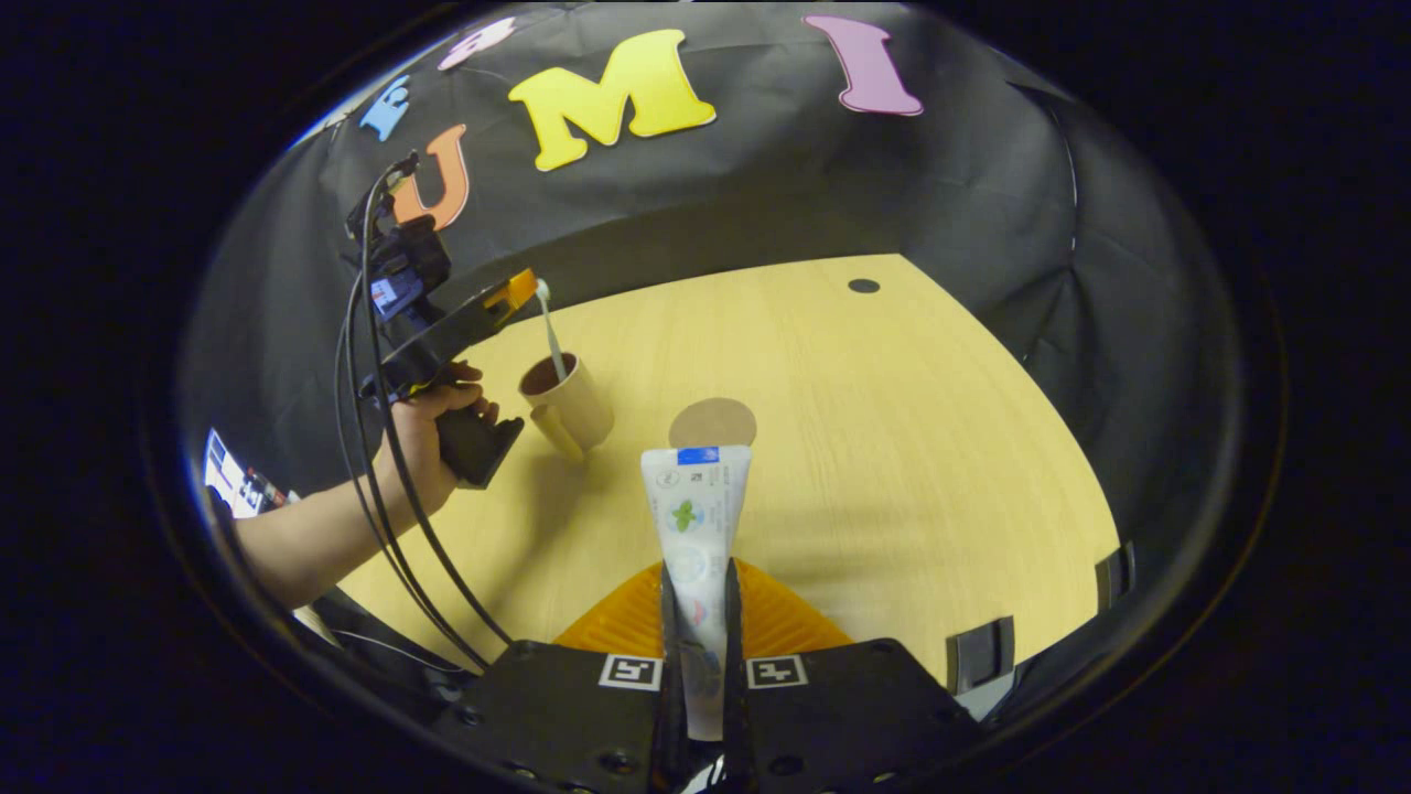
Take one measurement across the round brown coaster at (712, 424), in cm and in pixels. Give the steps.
True size ≈ 8.7 cm
Edges: (672, 423), (755, 420)
Size in the image = √((755 − 672)² + (423 − 420)²) = 83 px
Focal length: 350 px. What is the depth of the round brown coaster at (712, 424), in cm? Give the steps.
Depth = focal length × true size ÷ size in the image = 350 × 8.7 ÷ 83 = 36.7 cm
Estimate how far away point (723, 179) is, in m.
0.507
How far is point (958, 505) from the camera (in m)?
0.236
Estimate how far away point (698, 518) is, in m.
0.130
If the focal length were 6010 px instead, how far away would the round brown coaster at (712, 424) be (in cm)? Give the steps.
Depth = focal length × true size ÷ size in the image = 6010 × 8.7 ÷ 83 = 630.0 cm
